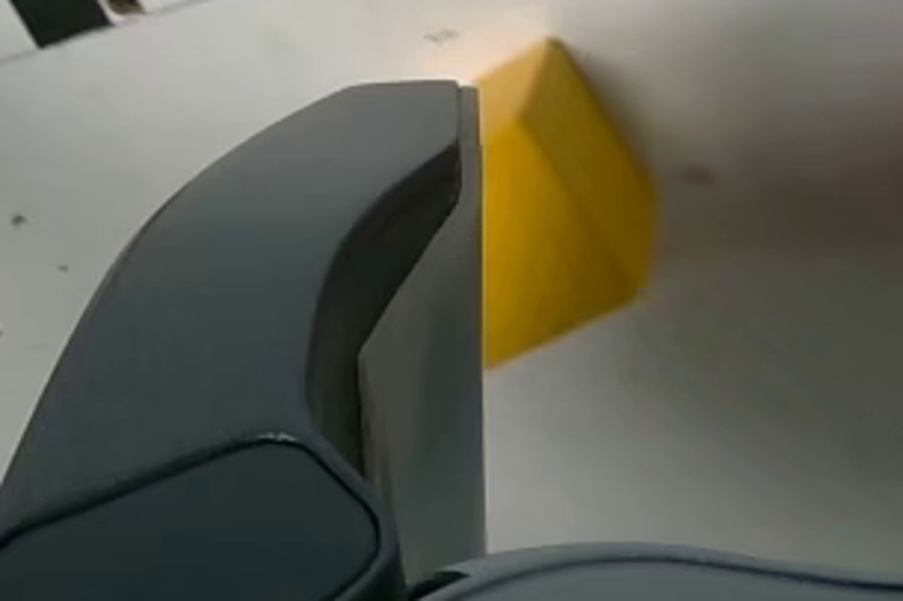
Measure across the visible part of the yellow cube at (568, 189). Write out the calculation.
True size ≈ 5.5 cm
Endpoints: (563, 48), (573, 329)
Apparent size = √((573 - 563)² + (329 - 48)²) = 281 px
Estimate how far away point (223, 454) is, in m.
0.08
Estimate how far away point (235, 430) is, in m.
0.08
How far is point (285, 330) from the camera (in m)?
0.09
